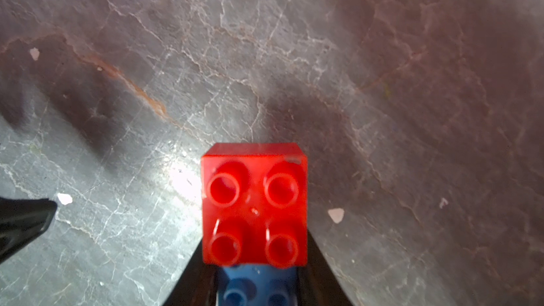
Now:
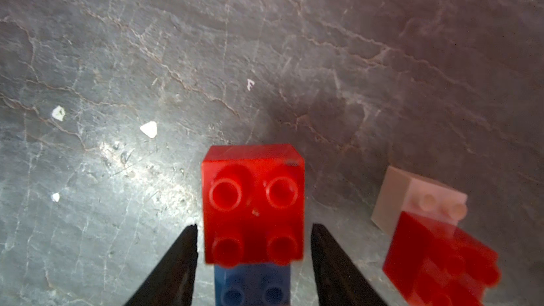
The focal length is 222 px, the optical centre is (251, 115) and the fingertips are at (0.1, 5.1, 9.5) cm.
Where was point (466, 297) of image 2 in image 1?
out of view
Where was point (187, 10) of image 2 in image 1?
[407, 120]
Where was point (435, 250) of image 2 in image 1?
out of view
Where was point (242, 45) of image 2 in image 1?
[447, 165]
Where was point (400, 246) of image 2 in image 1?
out of view
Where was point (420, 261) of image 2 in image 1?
out of view
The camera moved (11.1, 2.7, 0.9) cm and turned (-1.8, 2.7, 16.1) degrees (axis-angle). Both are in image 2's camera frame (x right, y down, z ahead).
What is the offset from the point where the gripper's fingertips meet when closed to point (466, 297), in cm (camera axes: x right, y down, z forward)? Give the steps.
Match in image 1: out of view, so can't triangulate
Depth by eye ≈ 9.1 cm
Right of the camera ≈ 8.9 cm
Down from the camera ≈ 7.0 cm
From the fingertips = (right, down, depth) − fingertips = (8.9, 7.0, 9.1) − (0.1, 5.1, 9.5) = (8.8, 1.9, -0.4) cm
Between the fingers? no
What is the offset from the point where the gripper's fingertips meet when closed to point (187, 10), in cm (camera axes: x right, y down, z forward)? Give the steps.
Match in image 1: (407, 120)
Lens distortion: small
With the camera's turn undone = (407, 120) rotated by (1.8, -2.7, -16.1) degrees = (387, 72)
Shift in x = 387 − 187 = 200 px
Pixels from centre = 387 − 251 = 136 px
Depth = (focal length × move right − pixels from centre × move ahead) / shift = (222 × 11.1 − 136 × 0.9) / 200 = (2464.2 − 122.4) / 200 = 2341.8 / 200 = 11.7 cm
Right of the camera ≈ -3.4 cm
Down from the camera ≈ -5.2 cm
From the fingertips = (right, down, depth) − fingertips = (-3.4, -5.2, 11.7) − (0.1, 5.1, 9.5) = (-3.5, -10.3, 2.2) cm
Between the fingers? no
